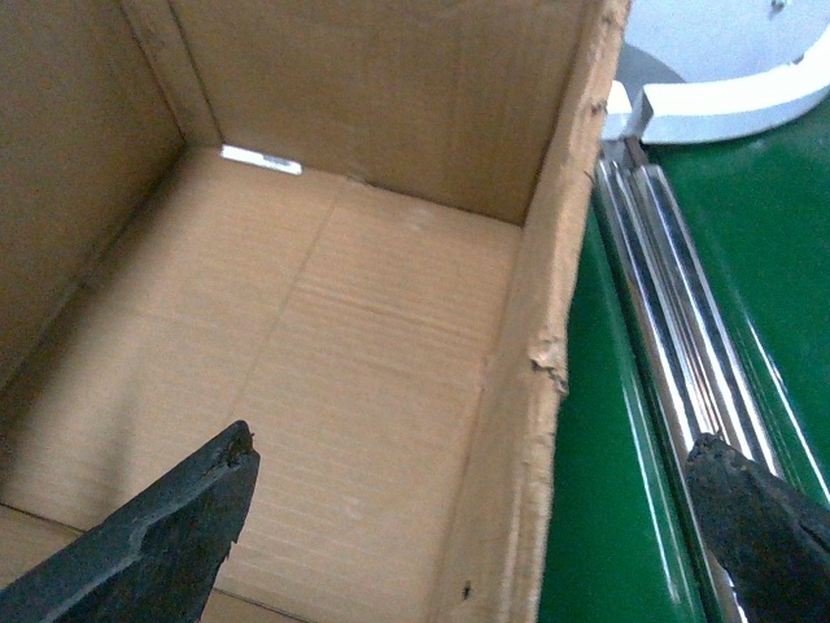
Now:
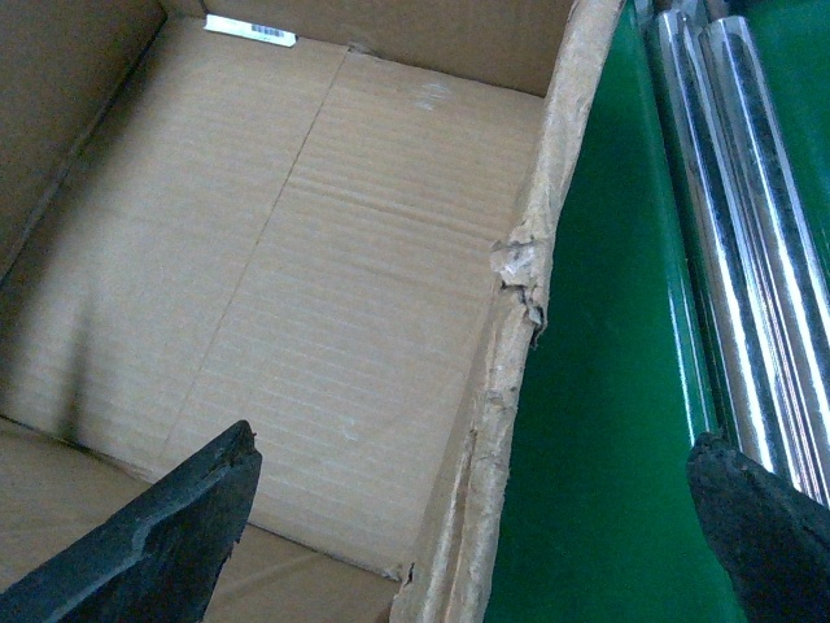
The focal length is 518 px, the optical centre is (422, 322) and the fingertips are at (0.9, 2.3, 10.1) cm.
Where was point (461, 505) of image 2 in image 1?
[521, 514]
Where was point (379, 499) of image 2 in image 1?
[380, 573]
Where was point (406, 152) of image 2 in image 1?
[398, 264]
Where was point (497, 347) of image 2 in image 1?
[537, 406]
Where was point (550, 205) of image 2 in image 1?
[562, 317]
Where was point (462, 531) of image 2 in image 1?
[523, 531]
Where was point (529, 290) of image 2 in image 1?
[557, 370]
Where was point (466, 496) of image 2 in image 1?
[523, 507]
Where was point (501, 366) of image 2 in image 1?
[541, 419]
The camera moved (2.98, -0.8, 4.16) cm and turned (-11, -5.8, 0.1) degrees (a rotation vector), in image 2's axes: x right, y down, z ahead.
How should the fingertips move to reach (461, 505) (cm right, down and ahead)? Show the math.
Match in image 1: (521, 514)
Lens distortion: small
Without the rotation = (521, 514) rotated by (11, 5.8, -0.1) degrees = (570, 410)
Parallax in x = 570 − 461 = 109 px
Pixels from centre = 570 − 422 = 148 px
Depth = (focal length × move right − pixels from centre × move ahead) ÷ parallax = (518 × 2.98 − 148 × 4.16) ÷ 109 = (1543.64 − 615.68) ÷ 109 = 927.96 ÷ 109 = 8.5 cm
Right of the camera = (x − centre x) × depth ÷ focal length = (461 − 422) × 8.5 ÷ 518 = 0.6 cm
Down from the camera = (y − centre y) × depth ÷ focal length = (505 − 322) × 8.5 ÷ 518 = 3.0 cm
From the fingertips = (right, down, depth) − fingertips = (0.6, 3.0, 8.5) − (0.9, 2.3, 10.1) = (-0.3, 0.7, -1.6) cm
If I closed now, would that point be between the fingertips? yes
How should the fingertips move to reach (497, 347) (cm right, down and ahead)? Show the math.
Match in image 1: (537, 406)
Lens distortion: small
Without the rotation = (537, 406) rotated by (11, 5.8, -0.1) degrees = (592, 306)
Parallax in x = 592 − 497 = 95 px
Pixels from centre = 592 − 422 = 170 px
Depth = (focal length × move right − pixels from centre × move ahead) ÷ parallax = (518 × 2.98 − 170 × 4.16) ÷ 95 = (1543.64 − 707.2) ÷ 95 = 836.44 ÷ 95 = 8.8 cm
Right of the camera = (x − centre x) × depth ÷ focal length = (497 − 422) × 8.8 ÷ 518 = 1.3 cm
Down from the camera = (y − centre y) × depth ÷ focal length = (347 − 322) × 8.8 ÷ 518 = 0.4 cm
From the fingertips = (right, down, depth) − fingertips = (1.3, 0.4, 8.8) − (0.9, 2.3, 10.1) = (0.4, -1.9, -1.3) cm
If I closed now, would that point be between the fingertips? no
